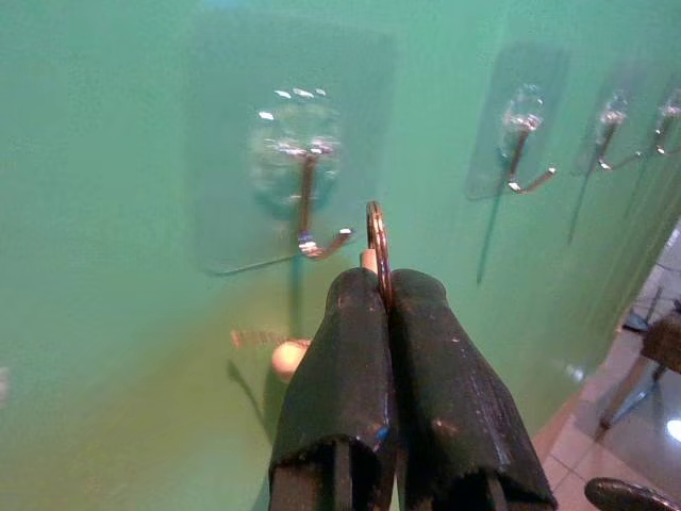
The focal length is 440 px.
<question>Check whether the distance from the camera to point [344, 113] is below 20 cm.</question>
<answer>Yes.</answer>
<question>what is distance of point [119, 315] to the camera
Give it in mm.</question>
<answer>96 mm.</answer>
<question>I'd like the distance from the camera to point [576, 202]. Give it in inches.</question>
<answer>9.4 in.</answer>
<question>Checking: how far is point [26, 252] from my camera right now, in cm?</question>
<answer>7.9 cm.</answer>
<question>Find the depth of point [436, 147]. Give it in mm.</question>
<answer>143 mm.</answer>
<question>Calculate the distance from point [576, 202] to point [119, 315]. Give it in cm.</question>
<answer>23.2 cm.</answer>
